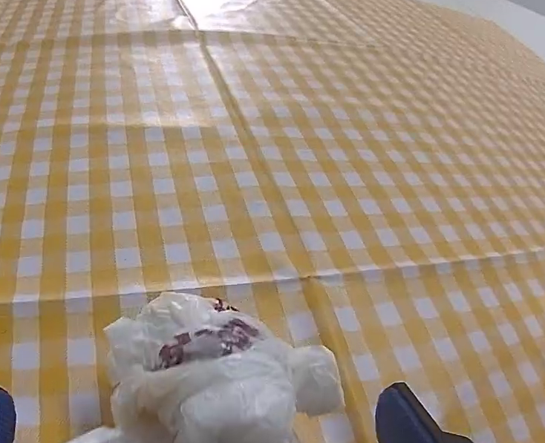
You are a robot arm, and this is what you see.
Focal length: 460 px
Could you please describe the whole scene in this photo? The photo shows a surface covered with a yellow and white checked cloth that has visible fold creases and a shiny patch of reflected light. A crumpled white bundle with dark reddish markings sits near the bottom, with dark blue gripper tips at the lower edges.
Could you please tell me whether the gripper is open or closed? The gripper is open.
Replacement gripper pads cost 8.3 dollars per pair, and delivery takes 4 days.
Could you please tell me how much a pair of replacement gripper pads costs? A pair of replacement gripper pads costs 8.3 dollars.
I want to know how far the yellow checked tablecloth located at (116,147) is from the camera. About 238mm
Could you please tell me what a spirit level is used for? A spirit level is used to check whether a surface is perfectly horizontal or vertical.
